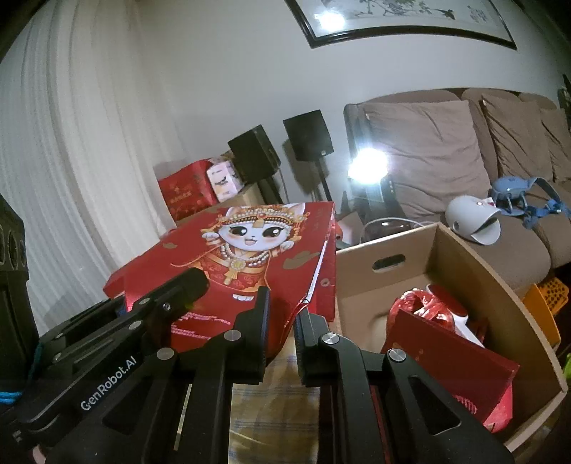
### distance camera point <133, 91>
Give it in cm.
Close to 76.0 centimeters.

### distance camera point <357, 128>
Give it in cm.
Close to 94.6 centimeters.

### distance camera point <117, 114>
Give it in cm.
Close to 66.3 centimeters.

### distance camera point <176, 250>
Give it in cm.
Close to 16.4 centimeters.

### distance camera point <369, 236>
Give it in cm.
Close to 53.4 centimeters.

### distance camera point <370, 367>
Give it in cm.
Close to 6.3 centimeters.

